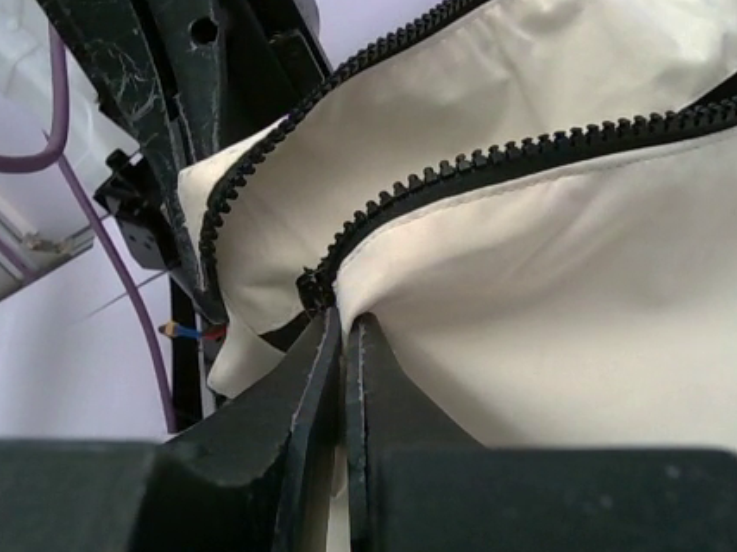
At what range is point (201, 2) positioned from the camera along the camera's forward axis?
7.44 inches

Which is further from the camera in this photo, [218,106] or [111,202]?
[111,202]

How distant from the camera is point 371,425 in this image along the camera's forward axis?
0.280ft

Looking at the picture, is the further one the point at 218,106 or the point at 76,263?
the point at 76,263

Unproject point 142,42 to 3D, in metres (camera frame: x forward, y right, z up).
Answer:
(0.193, -0.065, 0.068)

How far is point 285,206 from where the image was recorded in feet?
0.536

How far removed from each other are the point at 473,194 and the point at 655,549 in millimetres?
110

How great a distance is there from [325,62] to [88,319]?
498 millimetres

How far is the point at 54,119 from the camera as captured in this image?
39.8cm

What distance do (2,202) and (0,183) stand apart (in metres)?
0.022

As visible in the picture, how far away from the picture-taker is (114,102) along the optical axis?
197mm

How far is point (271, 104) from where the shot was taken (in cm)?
21.9

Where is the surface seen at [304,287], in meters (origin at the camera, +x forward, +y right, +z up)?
(0.155, -0.015, -0.002)

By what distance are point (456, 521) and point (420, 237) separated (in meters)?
0.106

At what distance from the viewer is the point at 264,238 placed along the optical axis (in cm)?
16.4

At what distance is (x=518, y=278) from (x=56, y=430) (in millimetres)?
495

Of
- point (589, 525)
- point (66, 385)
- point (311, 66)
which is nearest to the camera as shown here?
point (589, 525)

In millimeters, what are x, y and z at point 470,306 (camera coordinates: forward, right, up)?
(144, 22, -6)

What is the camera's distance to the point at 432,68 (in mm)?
165

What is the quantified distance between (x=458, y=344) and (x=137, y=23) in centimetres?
13.2

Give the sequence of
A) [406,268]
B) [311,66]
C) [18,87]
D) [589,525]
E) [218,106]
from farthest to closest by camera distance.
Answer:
1. [18,87]
2. [311,66]
3. [218,106]
4. [406,268]
5. [589,525]

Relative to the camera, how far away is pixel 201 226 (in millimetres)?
162
